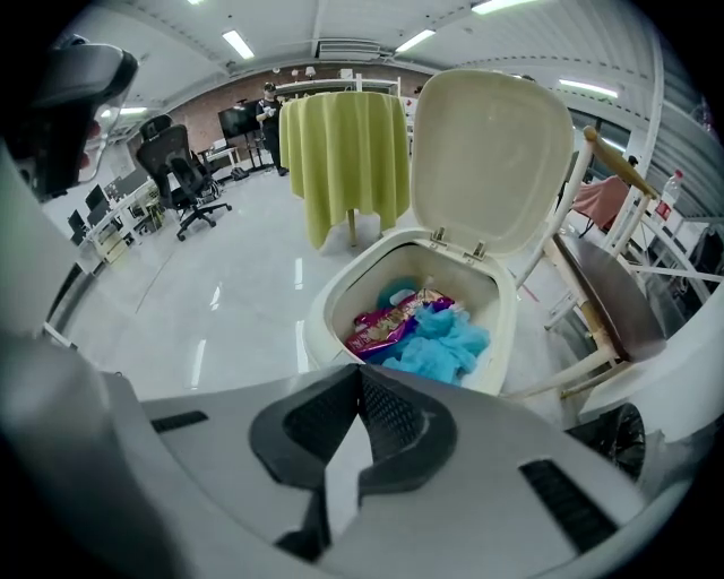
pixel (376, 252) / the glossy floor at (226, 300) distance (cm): 85.8
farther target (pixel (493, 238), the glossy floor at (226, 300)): glossy floor at (226, 300)
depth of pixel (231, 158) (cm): 315.4
